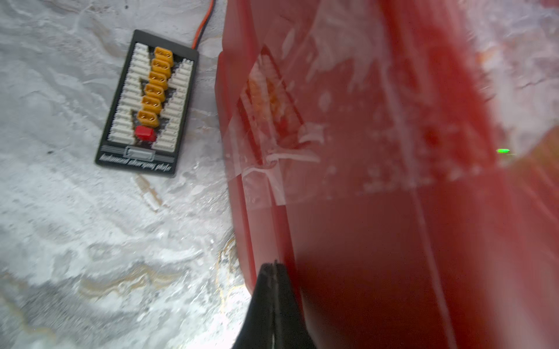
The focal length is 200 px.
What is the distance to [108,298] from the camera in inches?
6.99

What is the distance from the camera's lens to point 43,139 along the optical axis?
178 mm

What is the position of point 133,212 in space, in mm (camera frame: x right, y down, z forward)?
(-142, 44, 196)

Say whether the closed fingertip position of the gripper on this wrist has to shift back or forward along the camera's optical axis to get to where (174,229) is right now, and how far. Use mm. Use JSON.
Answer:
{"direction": "forward", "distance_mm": 111}

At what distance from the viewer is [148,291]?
0.622 feet

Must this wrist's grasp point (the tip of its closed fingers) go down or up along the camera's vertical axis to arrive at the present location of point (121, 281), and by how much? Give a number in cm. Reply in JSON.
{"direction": "down", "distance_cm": 5.2}

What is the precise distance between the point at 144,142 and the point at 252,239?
0.143 metres

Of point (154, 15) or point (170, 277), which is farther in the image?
point (154, 15)

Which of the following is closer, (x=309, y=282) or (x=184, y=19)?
(x=309, y=282)

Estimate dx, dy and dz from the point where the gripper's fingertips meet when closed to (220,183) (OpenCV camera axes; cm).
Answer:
(-6.5, -3.1, 13.6)

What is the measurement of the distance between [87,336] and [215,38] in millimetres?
322

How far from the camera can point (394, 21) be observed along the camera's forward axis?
0.050m

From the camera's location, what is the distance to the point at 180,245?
20.6 centimetres

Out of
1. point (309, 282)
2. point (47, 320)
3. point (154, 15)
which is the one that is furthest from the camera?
point (154, 15)

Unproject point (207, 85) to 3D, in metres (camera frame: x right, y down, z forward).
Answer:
(-0.085, -0.093, 0.245)

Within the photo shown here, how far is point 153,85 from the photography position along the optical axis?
20.7 cm

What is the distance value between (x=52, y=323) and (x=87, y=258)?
4.8cm

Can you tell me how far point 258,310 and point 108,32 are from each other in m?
0.292

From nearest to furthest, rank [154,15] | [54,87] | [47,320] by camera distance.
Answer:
1. [47,320]
2. [54,87]
3. [154,15]

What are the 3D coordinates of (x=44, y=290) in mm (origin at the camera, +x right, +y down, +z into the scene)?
(-193, 99, 163)

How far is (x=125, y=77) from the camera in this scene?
0.655ft

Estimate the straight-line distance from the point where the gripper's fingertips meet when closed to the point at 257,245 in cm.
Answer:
4.7

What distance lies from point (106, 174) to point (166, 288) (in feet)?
0.397

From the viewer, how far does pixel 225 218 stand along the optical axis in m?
0.226

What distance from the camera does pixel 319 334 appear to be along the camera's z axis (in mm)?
82

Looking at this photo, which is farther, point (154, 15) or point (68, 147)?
point (154, 15)

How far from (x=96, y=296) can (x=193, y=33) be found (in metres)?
0.283
